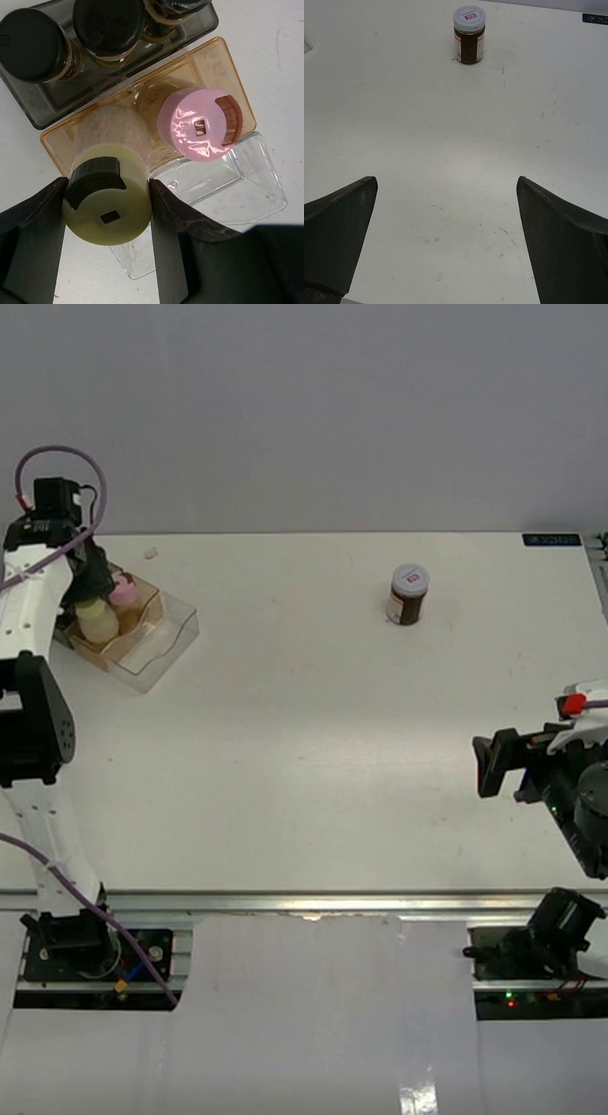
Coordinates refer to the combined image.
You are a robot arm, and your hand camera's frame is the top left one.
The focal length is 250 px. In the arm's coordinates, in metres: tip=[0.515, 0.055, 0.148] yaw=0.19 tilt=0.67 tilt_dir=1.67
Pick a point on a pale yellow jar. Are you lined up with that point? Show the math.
Pale yellow jar: at (110, 220)
Where the gripper would land if lowered straight down: (108, 184)
Offset right in the image: about -0.001 m
Offset up in the image: about -0.010 m
Image right, in the arm's axes = (cos(yaw), sin(yaw)) = (cos(0.19), sin(0.19)) = (0.982, 0.189)
Image up, in the arm's axes = (-sin(yaw), cos(yaw)) = (-0.189, 0.982)
Move = offset right * image right + offset up * image up = -0.001 * (0.982, 0.189) + (-0.010) * (-0.189, 0.982) = (0.001, -0.010) m
Goal = tip + move = (0.515, 0.055) + (0.001, -0.010) = (0.516, 0.045) m
Distance to move = sqrt(0.001^2 + (-0.010)^2) = 0.010 m
Lined up (within 0.02 m)? 0.010 < 0.02, so yes
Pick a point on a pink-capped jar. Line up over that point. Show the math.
Pink-capped jar: at (199, 124)
Where the gripper would land if lowered straight down: (108, 184)
Offset right in the image: about 0.056 m
Offset up in the image: about 0.034 m
Image right, in the arm's axes = (cos(yaw), sin(yaw)) = (cos(0.19), sin(0.19)) = (0.982, 0.189)
Image up, in the arm's axes = (-sin(yaw), cos(yaw)) = (-0.189, 0.982)
Move = offset right * image right + offset up * image up = 0.056 * (0.982, 0.189) + 0.034 * (-0.189, 0.982) = (0.049, 0.044) m
Goal = tip + move = (0.515, 0.055) + (0.049, 0.044) = (0.564, 0.099) m
Distance to move = sqrt(0.049^2 + 0.044^2) = 0.066 m
Lined up before moving (within 0.02 m)? 0.066 >= 0.02, so no
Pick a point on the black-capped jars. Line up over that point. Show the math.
Black-capped jars: at (30, 45)
Where the gripper would land if lowered straight down: (108, 184)
Offset right in the image: about -0.044 m
Offset up in the image: about 0.080 m
Image right, in the arm's axes = (cos(yaw), sin(yaw)) = (cos(0.19), sin(0.19)) = (0.982, 0.189)
Image up, in the arm's axes = (-sin(yaw), cos(yaw)) = (-0.189, 0.982)
Move = offset right * image right + offset up * image up = -0.044 * (0.982, 0.189) + 0.080 * (-0.189, 0.982) = (-0.058, 0.070) m
Goal = tip + move = (0.515, 0.055) + (-0.058, 0.070) = (0.457, 0.125) m
Distance to move = sqrt((-0.058)^2 + 0.070^2) = 0.091 m
Lined up before moving (within 0.02 m)? 0.091 >= 0.02, so no
